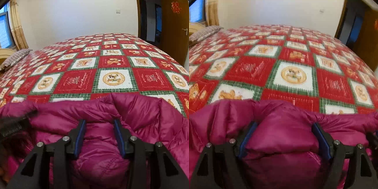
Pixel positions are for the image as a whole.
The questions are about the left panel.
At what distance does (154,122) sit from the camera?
3.58 inches

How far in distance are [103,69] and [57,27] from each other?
1920 millimetres

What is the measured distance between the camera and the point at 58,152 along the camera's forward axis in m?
0.056

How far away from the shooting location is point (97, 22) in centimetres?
134.0

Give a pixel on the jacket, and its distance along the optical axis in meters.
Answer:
(145, 116), 0.097 meters

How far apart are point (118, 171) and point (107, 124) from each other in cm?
6.2

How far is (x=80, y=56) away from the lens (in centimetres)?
32.7

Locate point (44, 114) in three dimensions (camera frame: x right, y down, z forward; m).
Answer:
(-0.079, 0.030, 0.124)

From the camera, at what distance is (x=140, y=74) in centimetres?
19.4

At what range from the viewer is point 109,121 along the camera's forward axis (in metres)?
0.111

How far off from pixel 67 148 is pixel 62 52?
490 mm

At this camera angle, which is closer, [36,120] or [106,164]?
[106,164]

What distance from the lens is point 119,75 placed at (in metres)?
0.200

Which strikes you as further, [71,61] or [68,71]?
[71,61]

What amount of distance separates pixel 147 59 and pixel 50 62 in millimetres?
381

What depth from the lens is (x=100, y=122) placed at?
0.368 feet

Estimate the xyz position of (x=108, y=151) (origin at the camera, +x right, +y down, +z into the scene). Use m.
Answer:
(0.013, 0.056, 0.076)

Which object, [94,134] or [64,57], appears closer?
[94,134]
